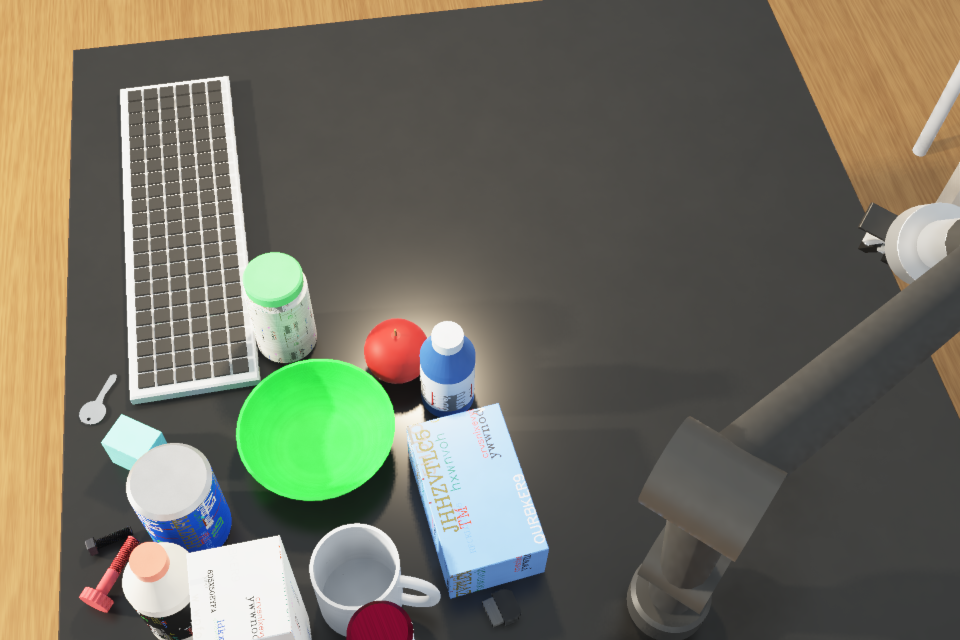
Give me the depth of the box located at (x=476, y=500). Approx. 100.8 cm
Tell me the distance between the camera and the plug located at (x=502, y=608). Approx. 100.8 cm
Which of the two, the bolt located at (x=109, y=579) or the point at (x=237, y=304), is further from the camera? The point at (x=237, y=304)
The point at (x=92, y=95) and the point at (x=294, y=419): which one is nearer to the camera? The point at (x=294, y=419)
what is distance between the plug located at (x=502, y=608) and the box located at (x=476, y=500) Approx. 10.1 cm
The point at (x=249, y=427) is how far from the mug located at (x=361, y=574)? Approx. 18.3 cm
What's the depth of the point at (x=155, y=403) in this frame? Approx. 112.3 cm
